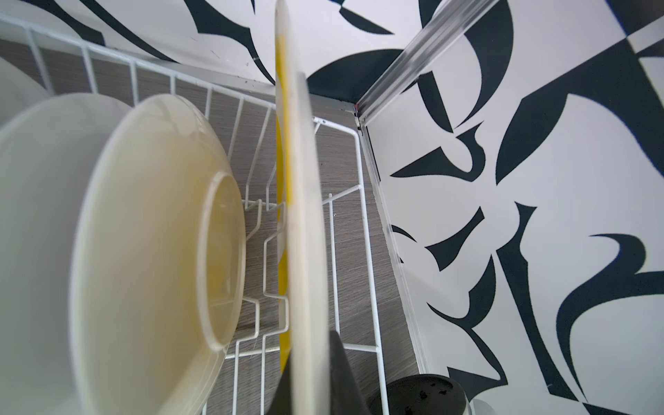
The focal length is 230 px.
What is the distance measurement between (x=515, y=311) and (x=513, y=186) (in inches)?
6.09

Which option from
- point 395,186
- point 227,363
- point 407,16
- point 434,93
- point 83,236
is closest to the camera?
point 83,236

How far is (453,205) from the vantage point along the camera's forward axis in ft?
1.222

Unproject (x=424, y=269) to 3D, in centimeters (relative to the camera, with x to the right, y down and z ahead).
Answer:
(19.1, 10.2, 42.2)

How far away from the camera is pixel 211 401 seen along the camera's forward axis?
8.57 inches

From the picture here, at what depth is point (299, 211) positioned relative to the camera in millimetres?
64

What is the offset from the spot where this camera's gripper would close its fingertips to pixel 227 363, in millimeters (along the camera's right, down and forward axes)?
(-97, 93, 138)

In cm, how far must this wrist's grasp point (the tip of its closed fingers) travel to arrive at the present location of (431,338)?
41.2

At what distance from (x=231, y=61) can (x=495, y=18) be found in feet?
1.212

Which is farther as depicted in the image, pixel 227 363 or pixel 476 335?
pixel 476 335

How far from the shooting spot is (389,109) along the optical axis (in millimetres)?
472

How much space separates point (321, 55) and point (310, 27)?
0.049 m

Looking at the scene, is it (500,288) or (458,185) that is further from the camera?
(458,185)

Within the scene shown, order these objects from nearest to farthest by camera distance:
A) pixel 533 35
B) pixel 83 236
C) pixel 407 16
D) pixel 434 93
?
pixel 83 236, pixel 533 35, pixel 407 16, pixel 434 93

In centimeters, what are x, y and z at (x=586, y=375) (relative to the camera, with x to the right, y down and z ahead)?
(29.8, 17.2, 25.9)

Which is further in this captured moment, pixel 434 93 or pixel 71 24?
pixel 434 93

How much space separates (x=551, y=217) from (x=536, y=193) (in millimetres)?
30

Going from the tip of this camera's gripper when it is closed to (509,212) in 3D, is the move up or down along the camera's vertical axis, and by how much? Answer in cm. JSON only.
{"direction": "up", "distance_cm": 4.8}

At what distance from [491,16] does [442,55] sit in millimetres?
70

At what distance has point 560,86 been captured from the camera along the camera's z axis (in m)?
0.263

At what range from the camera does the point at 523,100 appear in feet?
0.955

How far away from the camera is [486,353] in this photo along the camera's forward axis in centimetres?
34.2

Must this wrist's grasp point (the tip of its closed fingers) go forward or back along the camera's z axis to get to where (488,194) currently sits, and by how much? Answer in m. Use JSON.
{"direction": "forward", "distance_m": 0.235}

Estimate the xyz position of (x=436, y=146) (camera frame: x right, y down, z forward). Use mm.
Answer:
(197, -100, 391)

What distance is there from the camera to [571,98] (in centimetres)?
25.7

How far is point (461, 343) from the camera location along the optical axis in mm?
373

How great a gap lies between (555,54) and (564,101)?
2.05 inches
